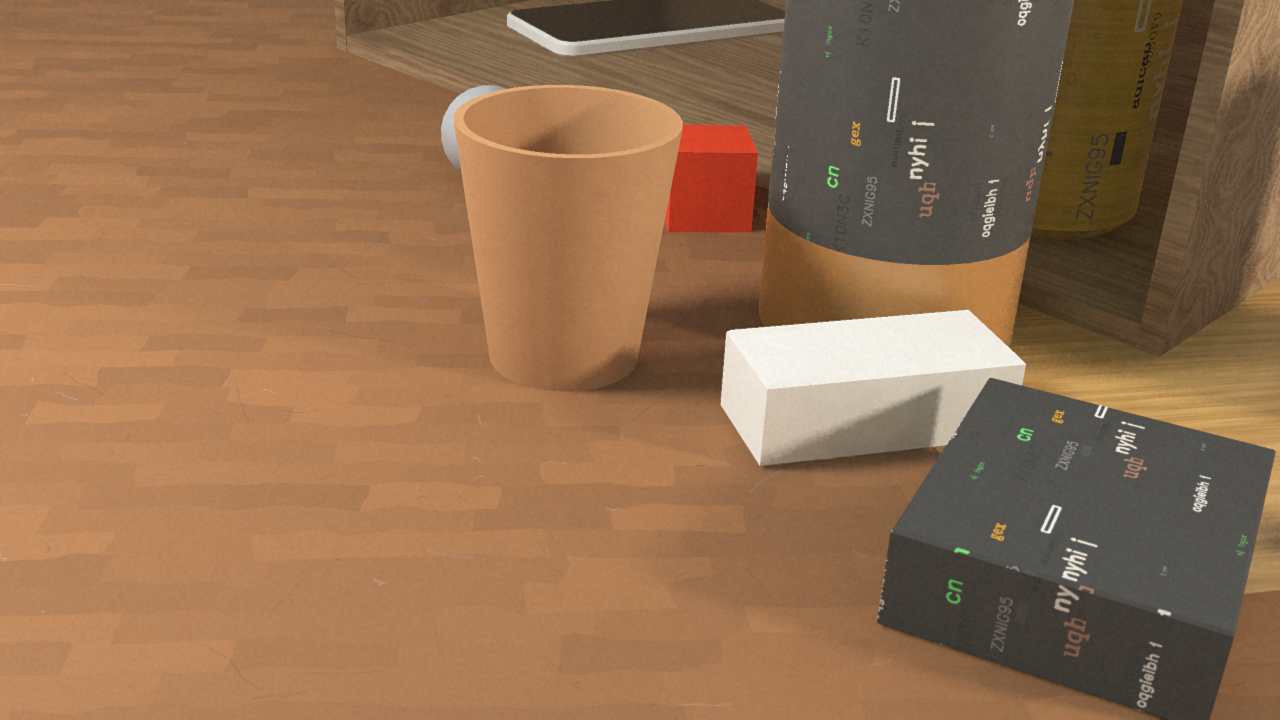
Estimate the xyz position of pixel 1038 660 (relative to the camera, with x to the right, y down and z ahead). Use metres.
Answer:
(0.092, 0.070, 0.331)

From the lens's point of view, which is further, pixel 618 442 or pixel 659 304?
pixel 659 304

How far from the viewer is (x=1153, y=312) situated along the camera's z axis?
481mm

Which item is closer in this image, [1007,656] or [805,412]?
[1007,656]

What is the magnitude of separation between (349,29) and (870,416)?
1.494ft

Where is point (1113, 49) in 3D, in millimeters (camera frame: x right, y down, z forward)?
(169, -111, 510)

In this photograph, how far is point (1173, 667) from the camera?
1.036 feet

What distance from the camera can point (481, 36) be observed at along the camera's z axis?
2.530ft

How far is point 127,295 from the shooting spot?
0.493 meters

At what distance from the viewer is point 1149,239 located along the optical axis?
55.5cm

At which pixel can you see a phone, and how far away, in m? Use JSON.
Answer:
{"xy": [642, 24], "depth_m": 0.776}

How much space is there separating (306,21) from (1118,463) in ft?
1.937

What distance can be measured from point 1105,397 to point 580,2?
1.592 feet

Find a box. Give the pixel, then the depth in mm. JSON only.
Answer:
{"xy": [1082, 548], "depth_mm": 332}

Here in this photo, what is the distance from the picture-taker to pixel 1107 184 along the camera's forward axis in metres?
0.537

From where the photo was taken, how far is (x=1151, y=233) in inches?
22.06

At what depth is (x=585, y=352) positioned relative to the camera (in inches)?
17.27

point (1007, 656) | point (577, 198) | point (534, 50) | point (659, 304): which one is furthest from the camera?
point (534, 50)

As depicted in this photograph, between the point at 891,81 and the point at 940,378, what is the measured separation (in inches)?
3.48
